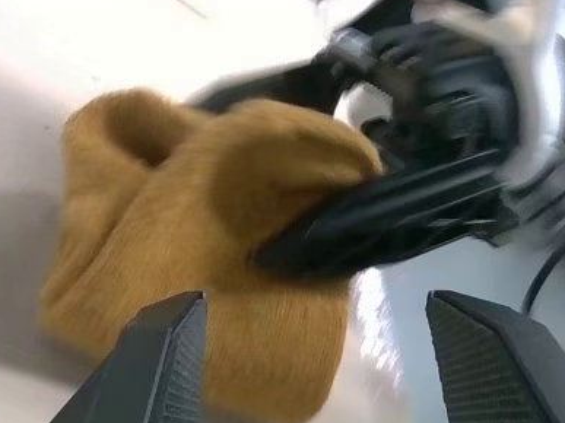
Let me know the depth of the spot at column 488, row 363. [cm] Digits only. 7.7
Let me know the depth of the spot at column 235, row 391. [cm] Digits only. 15.4
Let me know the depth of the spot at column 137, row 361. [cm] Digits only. 7.2
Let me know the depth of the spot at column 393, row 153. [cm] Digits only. 18.6
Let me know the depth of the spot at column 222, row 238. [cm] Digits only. 15.6
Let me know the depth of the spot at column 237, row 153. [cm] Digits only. 15.4
